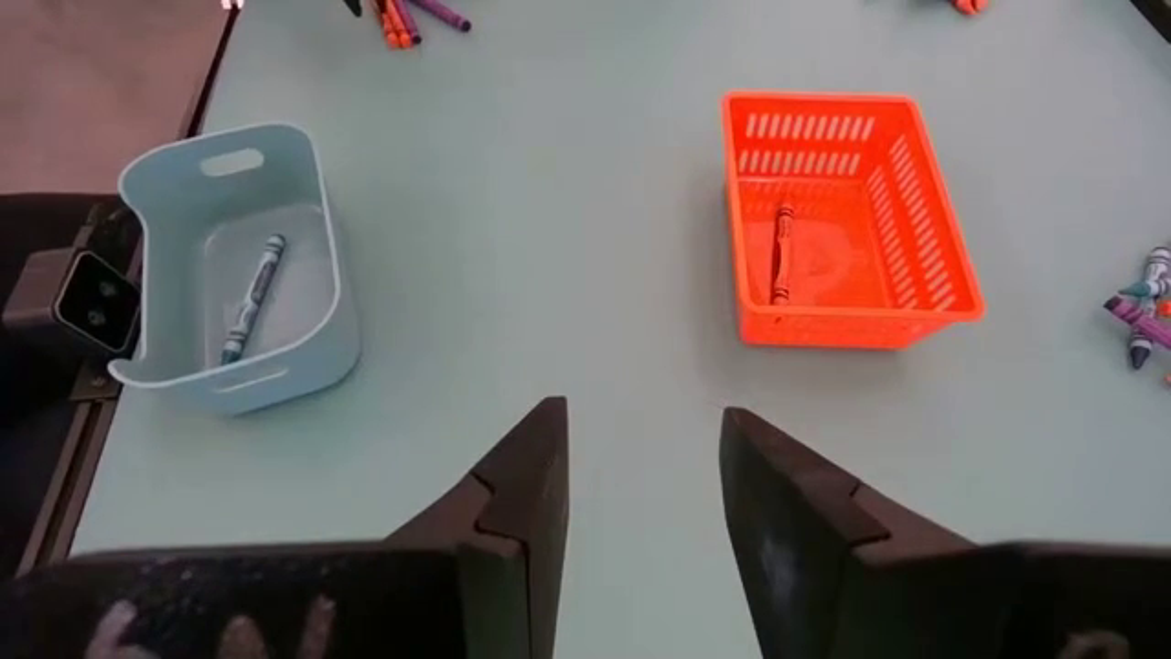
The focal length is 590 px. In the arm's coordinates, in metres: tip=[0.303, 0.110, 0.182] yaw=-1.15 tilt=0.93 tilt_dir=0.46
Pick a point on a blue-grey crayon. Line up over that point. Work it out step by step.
Blue-grey crayon: at (255, 293)
Going straight down, the gripper lands at: (635, 600)
Error right in the picture ≈ -0.215 m
Error up in the picture ≈ 0.159 m
Picture right, in the arm's axes = (cos(yaw), sin(yaw)) = (cos(-1.15), sin(-1.15)) = (0.408, -0.913)
Picture up, in the arm's axes = (-sin(yaw), cos(yaw)) = (0.913, 0.408)
Move = error right · picture right + error up · picture up = -0.215 · (0.408, -0.913) + 0.159 · (0.913, 0.408) = (0.057, 0.261) m
Target = tip + move = (0.303, 0.110) + (0.057, 0.261) = (0.360, 0.371) m
Distance to move = √(0.057² + 0.261²) = 0.267 m
Already lined up (within 0.02 m)? 0.267 ≥ 0.02, so no
